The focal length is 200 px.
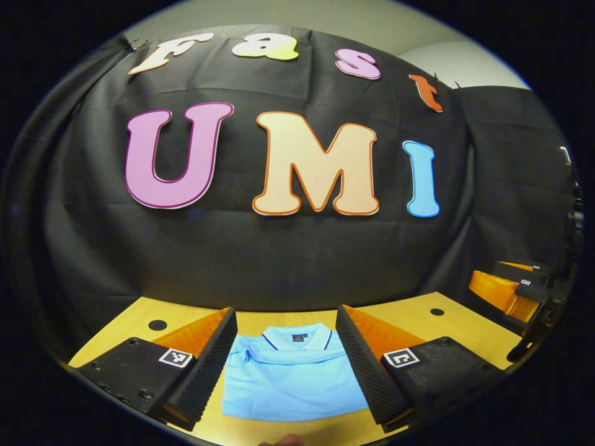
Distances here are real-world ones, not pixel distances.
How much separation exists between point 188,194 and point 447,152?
0.85 meters

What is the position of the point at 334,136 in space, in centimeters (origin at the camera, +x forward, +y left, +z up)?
(46.2, -9.7, 25.4)

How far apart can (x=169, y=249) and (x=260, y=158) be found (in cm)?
34.2

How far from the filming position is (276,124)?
43.3 centimetres

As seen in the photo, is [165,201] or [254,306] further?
[254,306]

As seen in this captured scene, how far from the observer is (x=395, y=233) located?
52.1cm

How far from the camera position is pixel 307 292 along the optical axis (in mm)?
506

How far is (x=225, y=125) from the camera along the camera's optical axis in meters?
0.41

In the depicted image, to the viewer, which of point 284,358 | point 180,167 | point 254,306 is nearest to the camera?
point 284,358

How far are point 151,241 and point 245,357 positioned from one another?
1.282 feet

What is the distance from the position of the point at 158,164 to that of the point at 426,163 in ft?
2.55

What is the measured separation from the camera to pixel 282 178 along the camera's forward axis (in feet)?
1.48

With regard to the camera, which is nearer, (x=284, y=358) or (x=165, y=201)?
(x=284, y=358)

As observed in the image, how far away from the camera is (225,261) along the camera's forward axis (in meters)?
0.45

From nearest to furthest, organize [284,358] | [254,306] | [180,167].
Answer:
[284,358] < [180,167] < [254,306]

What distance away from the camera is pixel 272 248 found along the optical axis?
468 millimetres

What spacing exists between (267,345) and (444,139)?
930mm

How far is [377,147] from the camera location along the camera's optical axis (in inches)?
19.11

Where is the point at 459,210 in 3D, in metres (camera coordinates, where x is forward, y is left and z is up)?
(0.568, -0.619, 0.057)

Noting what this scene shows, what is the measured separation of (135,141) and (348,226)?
2.071 feet

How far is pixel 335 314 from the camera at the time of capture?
520mm

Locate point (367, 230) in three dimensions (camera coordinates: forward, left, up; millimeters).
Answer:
(504, -186, -21)
